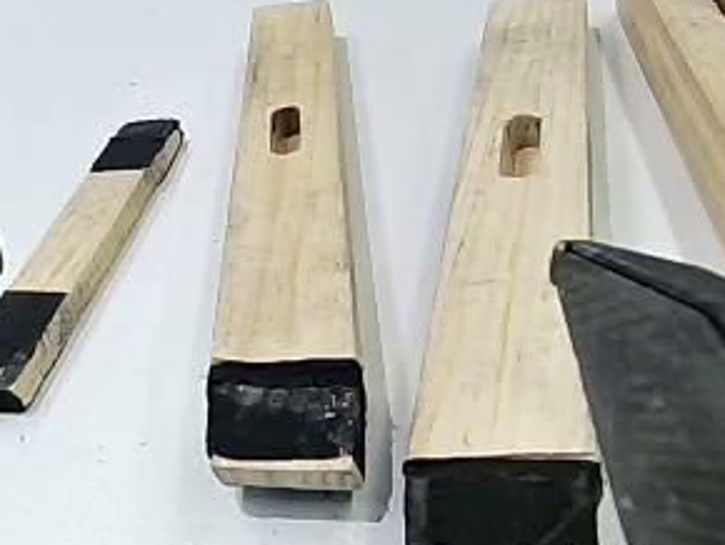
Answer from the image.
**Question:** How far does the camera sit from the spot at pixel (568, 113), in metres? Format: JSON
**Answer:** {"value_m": 0.22}

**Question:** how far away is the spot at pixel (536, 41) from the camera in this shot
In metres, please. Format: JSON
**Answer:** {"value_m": 0.26}

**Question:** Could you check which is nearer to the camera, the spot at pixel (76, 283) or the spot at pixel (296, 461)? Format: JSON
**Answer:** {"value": "spot at pixel (296, 461)"}

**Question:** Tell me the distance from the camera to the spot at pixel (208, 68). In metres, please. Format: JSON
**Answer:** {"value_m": 0.34}

